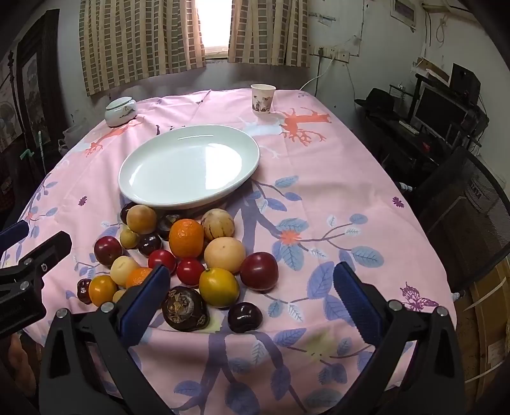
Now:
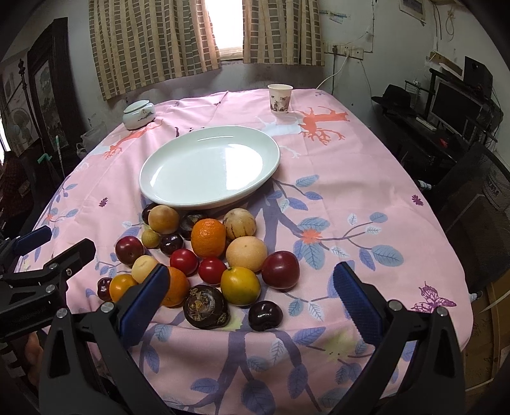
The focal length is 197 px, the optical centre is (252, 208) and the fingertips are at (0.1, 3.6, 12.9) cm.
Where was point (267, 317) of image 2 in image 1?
[246, 319]
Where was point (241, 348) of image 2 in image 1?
[222, 350]
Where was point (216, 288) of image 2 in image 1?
[194, 289]
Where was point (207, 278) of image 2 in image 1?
[185, 279]
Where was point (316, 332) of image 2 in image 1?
[297, 333]
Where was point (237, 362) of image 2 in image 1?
[219, 364]
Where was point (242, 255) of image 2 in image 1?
[220, 256]
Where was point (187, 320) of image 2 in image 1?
[167, 322]
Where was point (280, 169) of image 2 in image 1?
[259, 169]
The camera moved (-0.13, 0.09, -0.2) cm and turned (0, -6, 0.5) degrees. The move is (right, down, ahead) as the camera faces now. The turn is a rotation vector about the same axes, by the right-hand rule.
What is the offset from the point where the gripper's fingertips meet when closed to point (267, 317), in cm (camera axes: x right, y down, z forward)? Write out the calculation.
Match in image 1: (246, 319)
Lens distortion: too large to triangulate
Estimated depth: about 16.1 cm
Right of the camera: about 1.4 cm
Down from the camera: about 10.0 cm
Offset = (right, down, depth) - fingertips = (1.4, 10.0, 16.1) - (0.1, 3.6, 12.9) = (1.3, 6.4, 3.2) cm
Between the fingers? no
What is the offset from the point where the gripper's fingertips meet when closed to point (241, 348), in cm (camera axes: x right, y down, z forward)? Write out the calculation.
Match in image 1: (222, 350)
Lens distortion: too large to triangulate
Estimated depth: about 13.7 cm
Right of the camera: about -0.9 cm
Down from the camera: about 11.9 cm
Offset = (right, down, depth) - fingertips = (-0.9, 11.9, 13.7) - (0.1, 3.6, 12.9) = (-1.0, 8.3, 0.8) cm
Between the fingers? no
